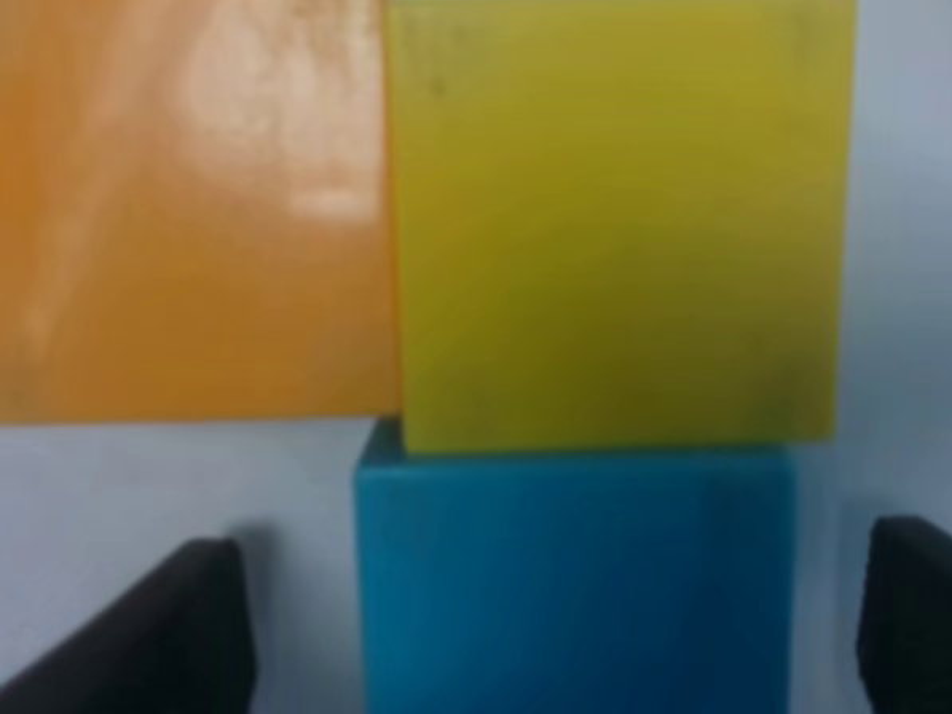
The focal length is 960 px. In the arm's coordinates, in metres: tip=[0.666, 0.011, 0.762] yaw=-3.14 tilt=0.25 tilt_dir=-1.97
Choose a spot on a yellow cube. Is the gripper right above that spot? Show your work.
Yellow cube: pixel (622, 220)
Spot straight below the gripper: (544, 584)
Error right in the image ≈ 0.004 m
Error up in the image ≈ 0.046 m
Image right, in the arm's axes = (cos(yaw), sin(yaw)) = (cos(-3.14), sin(-3.14)) = (-1.000, -0.002)
Image up, in the arm's axes = (-sin(yaw), cos(yaw)) = (0.002, -1.000)
Move = error right · image right + error up · image up = 0.004 · (-1.000, -0.002) + 0.046 · (0.002, -1.000) = (-0.004, -0.046) m
Goal = tip + move = (0.666, 0.011) + (-0.004, -0.046) = (0.662, -0.035) m
Length of the move = √((-0.004)² + (-0.046)²) = 0.046 m
Lined up (within 0.02 m)? 0.046 ≥ 0.02, so no
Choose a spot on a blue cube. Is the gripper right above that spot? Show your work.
Blue cube: pixel (574, 579)
Spot straight below the gripper: (544, 584)
Error right in the image ≈ -0.001 m
Error up in the image ≈ 0.011 m
Image right, in the arm's axes = (cos(yaw), sin(yaw)) = (cos(-3.14), sin(-3.14)) = (-1.000, -0.002)
Image up, in the arm's axes = (-sin(yaw), cos(yaw)) = (0.002, -1.000)
Move = error right · image right + error up · image up = -0.001 · (-1.000, -0.002) + 0.011 · (0.002, -1.000) = (0.001, -0.011) m
Goal = tip + move = (0.666, 0.011) + (0.001, -0.011) = (0.667, 0.000) m
Length of the move = √(0.001² + (-0.011)²) = 0.011 m
Lined up (within 0.02 m)? 0.011 < 0.02, so yes
